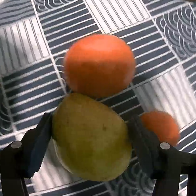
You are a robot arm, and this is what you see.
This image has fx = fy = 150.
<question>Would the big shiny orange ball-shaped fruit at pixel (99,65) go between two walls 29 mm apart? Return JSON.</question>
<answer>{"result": false}</answer>
